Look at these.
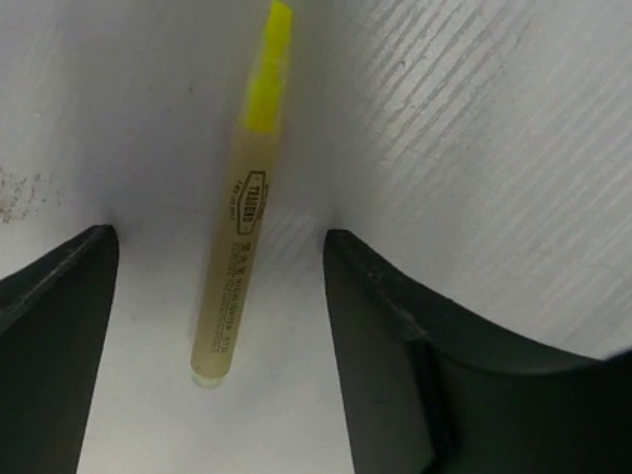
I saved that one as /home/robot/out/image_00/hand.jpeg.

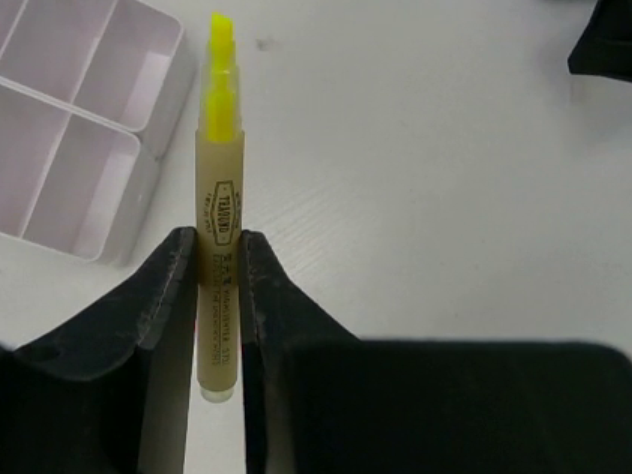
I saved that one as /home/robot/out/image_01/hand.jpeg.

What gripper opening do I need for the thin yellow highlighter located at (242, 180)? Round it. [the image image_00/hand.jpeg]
~1 cm.
